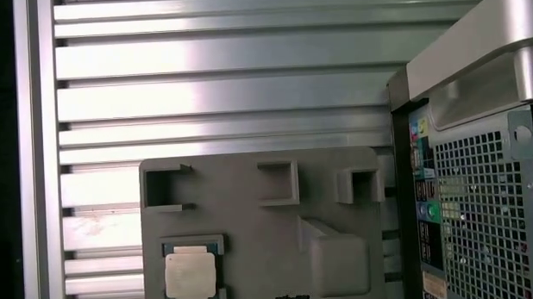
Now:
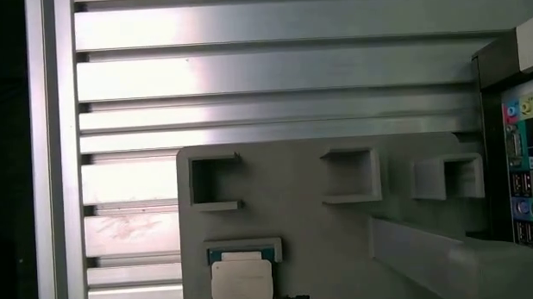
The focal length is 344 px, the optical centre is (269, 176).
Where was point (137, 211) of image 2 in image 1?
[107, 212]
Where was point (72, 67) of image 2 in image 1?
[54, 92]
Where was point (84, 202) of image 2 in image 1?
[63, 205]
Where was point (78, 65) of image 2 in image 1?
[59, 90]
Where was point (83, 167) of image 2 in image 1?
[62, 176]
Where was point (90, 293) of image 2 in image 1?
[67, 281]
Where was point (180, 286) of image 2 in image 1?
[142, 275]
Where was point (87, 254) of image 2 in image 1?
[65, 248]
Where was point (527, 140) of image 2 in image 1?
[423, 155]
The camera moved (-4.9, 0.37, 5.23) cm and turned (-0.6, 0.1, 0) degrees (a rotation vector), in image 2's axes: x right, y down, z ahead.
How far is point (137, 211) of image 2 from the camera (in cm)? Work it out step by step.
In image 1: (107, 212)
Lens distortion: small
With the camera's turn undone = (107, 212) rotated by (0.6, -0.1, 0) degrees = (106, 208)
Shift in x = 106 − 137 = -31 px
Pixels from centre = 106 − 269 = -163 px
Depth = (focal length × move right − pixels from centre × move ahead) / shift = (344 × (-4.9) − (-163) × 5.23) / (-31) = (-1685.6 − (-852.49)) / (-31) = -833.11 / (-31) = 26.9 cm
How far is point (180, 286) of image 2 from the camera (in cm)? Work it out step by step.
In image 1: (142, 275)
Lens distortion: small
With the camera's turn undone = (142, 275) rotated by (0.6, -0.1, 0) degrees = (142, 271)
Shift in x = 142 − 180 = -38 px
Pixels from centre = 142 − 269 = -127 px
Depth = (focal length × move right − pixels from centre × move ahead) / shift = (344 × (-4.9) − (-127) × 5.23) / (-38) = (-1685.6 − (-664.21)) / (-38) = -1021.39 / (-38) = 26.9 cm
